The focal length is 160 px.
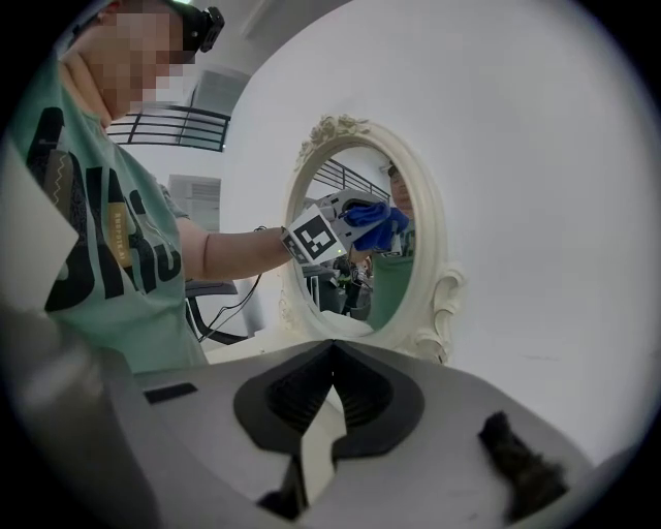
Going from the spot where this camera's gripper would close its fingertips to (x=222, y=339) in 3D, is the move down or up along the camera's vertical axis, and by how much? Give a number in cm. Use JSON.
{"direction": "down", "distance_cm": 35.9}

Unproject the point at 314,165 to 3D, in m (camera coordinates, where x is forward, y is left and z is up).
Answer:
(0.475, 0.064, 0.335)

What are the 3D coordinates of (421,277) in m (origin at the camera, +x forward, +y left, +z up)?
(0.262, -0.161, -0.023)

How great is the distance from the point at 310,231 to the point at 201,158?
2764mm

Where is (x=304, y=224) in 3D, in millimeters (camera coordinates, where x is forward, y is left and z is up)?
(221, 42, 58)

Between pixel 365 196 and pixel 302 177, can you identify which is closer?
pixel 365 196

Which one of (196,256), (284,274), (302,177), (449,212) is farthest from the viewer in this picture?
(284,274)

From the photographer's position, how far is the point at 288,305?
0.61 metres

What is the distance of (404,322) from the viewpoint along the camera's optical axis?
0.955 ft

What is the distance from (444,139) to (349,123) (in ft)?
0.77

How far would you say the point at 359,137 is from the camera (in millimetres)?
318

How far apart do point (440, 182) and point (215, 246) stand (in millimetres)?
460

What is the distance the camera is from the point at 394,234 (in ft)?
1.04

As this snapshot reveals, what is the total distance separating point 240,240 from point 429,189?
380 mm

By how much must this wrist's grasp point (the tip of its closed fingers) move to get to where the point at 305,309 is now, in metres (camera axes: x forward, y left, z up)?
(0.451, 0.096, -0.112)

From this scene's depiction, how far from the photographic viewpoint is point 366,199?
283mm

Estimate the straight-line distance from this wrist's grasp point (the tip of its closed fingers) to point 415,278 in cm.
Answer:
23.0

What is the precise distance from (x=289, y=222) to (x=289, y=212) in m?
0.04

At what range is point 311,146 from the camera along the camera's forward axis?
0.42 metres

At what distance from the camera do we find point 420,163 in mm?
238

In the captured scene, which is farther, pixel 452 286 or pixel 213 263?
pixel 213 263

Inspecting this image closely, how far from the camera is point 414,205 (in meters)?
0.26

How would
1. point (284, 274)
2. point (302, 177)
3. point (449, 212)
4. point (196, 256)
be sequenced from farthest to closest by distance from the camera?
point (284, 274)
point (302, 177)
point (196, 256)
point (449, 212)

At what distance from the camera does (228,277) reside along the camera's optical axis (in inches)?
12.51

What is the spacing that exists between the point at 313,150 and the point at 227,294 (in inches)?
33.14

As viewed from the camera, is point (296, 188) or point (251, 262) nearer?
point (251, 262)

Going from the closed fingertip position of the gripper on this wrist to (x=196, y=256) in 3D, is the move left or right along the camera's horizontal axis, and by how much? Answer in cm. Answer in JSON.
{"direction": "left", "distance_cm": 28.9}
